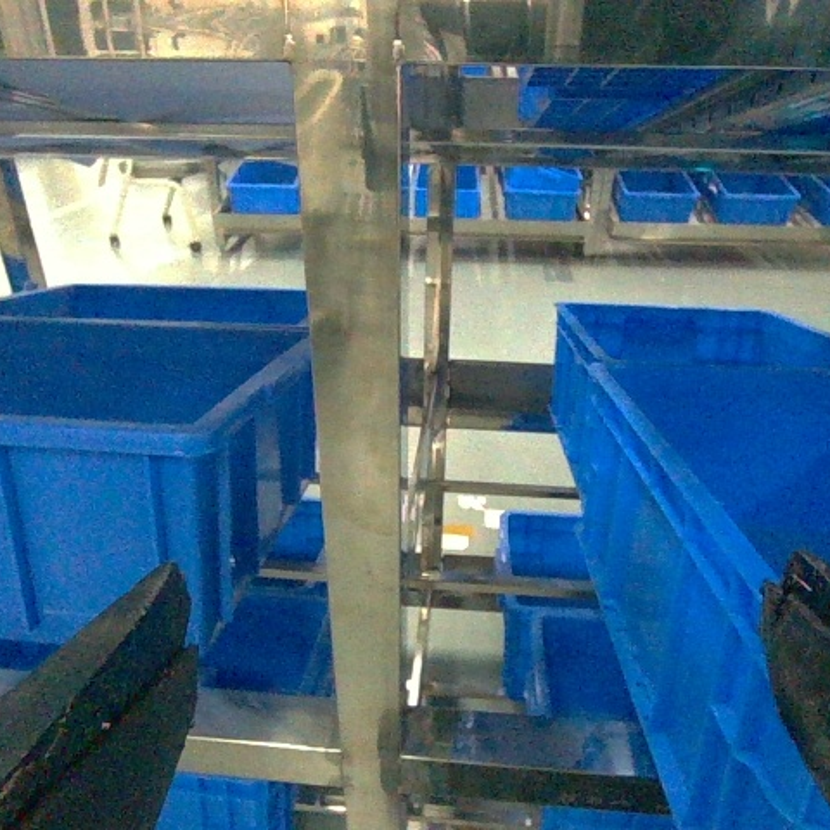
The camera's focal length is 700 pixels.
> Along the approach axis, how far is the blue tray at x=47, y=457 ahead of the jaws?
Around 292 mm to go.
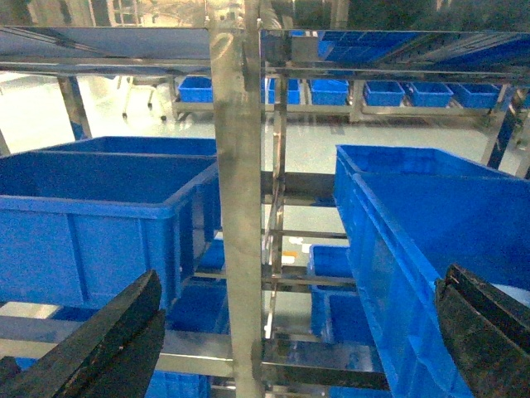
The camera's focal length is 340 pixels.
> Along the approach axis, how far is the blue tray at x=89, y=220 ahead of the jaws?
Around 291 mm to go.
